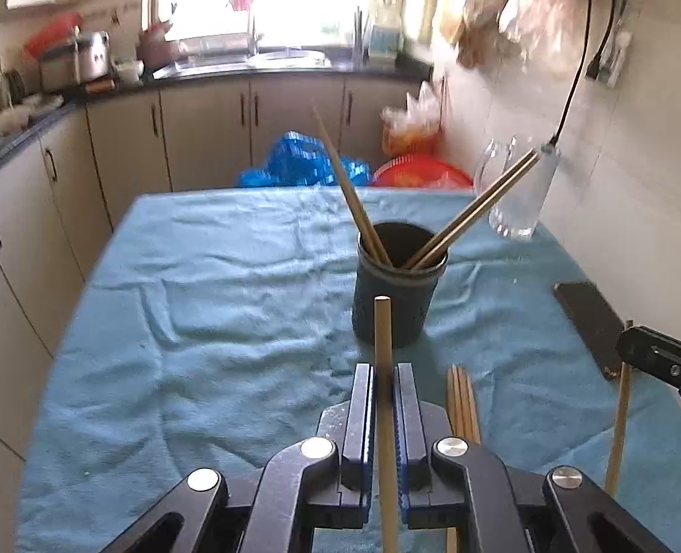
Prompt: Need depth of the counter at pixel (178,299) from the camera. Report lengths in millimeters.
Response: The camera sees the counter at pixel (178,299) at a depth of 391mm.

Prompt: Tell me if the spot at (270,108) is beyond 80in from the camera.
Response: no

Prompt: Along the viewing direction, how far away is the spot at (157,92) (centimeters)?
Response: The distance between the lens and the spot at (157,92) is 118.1cm.

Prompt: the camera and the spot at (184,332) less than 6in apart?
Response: no

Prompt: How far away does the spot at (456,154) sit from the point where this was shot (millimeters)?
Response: The range from the camera to the spot at (456,154) is 1152mm.

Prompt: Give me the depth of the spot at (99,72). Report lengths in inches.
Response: The camera is separated from the spot at (99,72) by 44.1in.

